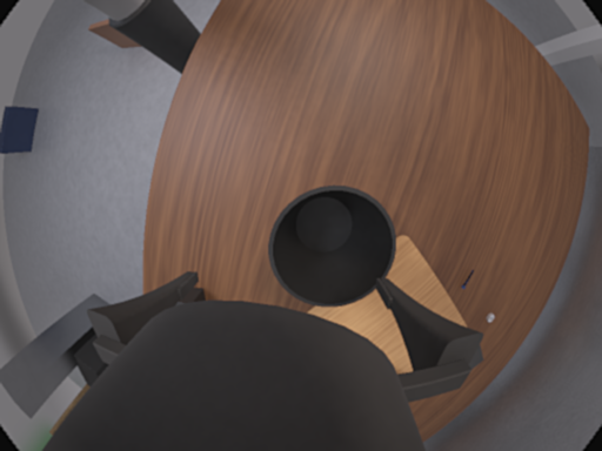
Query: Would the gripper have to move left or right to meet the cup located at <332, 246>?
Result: Confirmed: right.
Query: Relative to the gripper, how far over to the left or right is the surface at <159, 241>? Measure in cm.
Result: I'd say 16.0 cm to the left.
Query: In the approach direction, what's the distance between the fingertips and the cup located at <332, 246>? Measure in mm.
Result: 109 mm in the pointing direction.
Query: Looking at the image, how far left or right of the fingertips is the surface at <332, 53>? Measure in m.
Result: Should be 0.037 m to the right.
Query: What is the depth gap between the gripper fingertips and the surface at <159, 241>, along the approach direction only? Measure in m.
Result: About 0.110 m along the axis.
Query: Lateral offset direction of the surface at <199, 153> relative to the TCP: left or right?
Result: Left, as far as I can tell.
